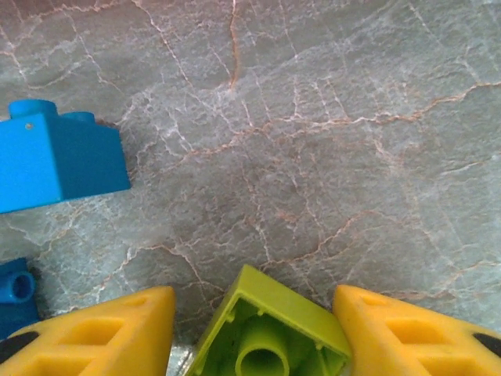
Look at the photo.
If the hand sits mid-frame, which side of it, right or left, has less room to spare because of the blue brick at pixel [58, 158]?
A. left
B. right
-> A
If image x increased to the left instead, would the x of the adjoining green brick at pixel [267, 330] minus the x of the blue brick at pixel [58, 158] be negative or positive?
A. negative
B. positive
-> A
